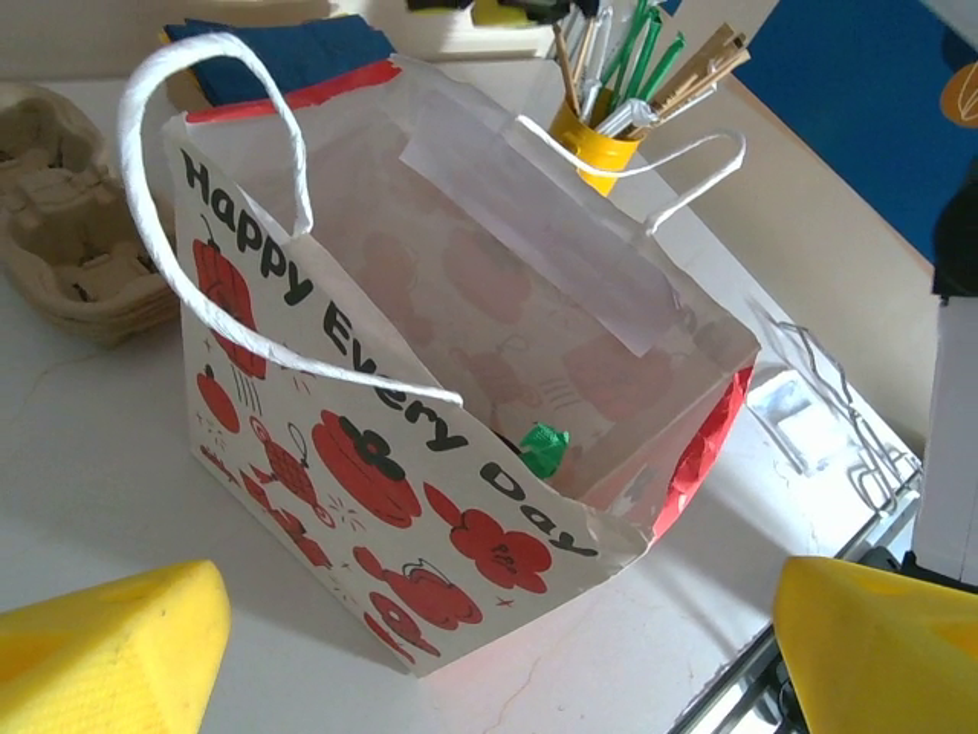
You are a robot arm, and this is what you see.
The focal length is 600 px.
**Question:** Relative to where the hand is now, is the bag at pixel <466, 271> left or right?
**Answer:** Pretty sure it's left.

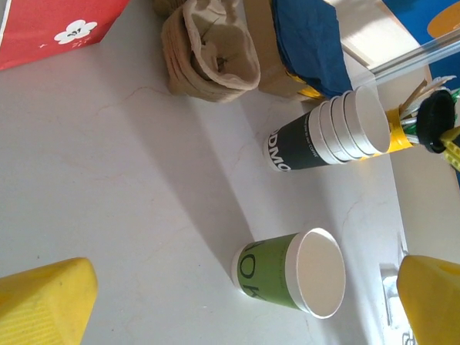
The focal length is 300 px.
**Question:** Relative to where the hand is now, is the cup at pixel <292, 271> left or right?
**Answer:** Pretty sure it's right.

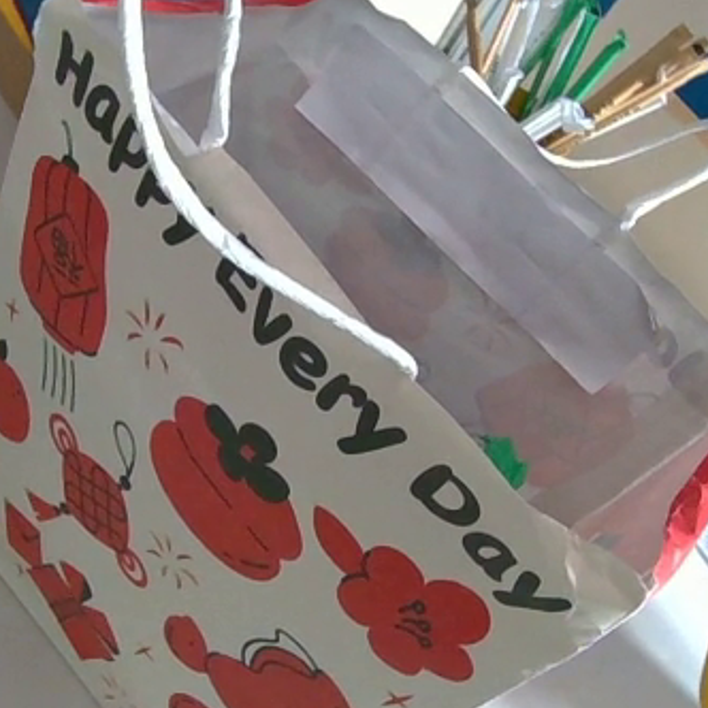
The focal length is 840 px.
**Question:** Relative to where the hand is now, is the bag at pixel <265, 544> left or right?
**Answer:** Pretty sure it's left.

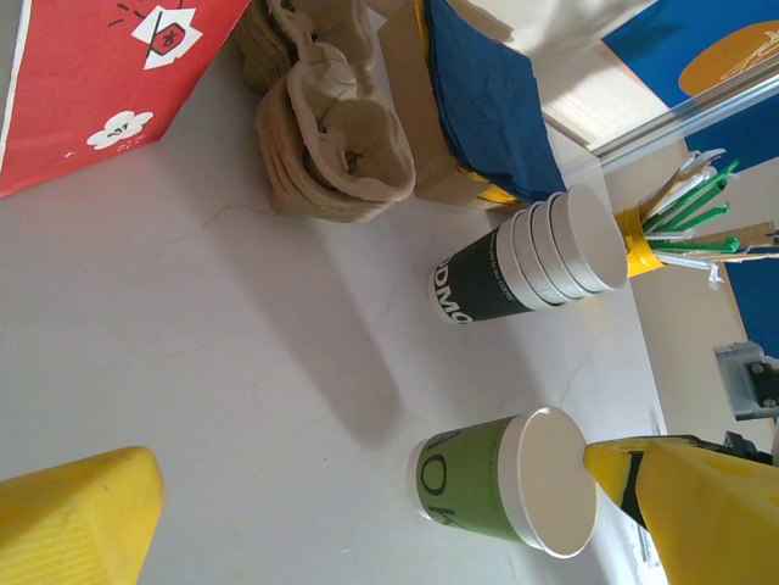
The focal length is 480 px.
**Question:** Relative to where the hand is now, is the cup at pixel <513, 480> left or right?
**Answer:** Pretty sure it's right.

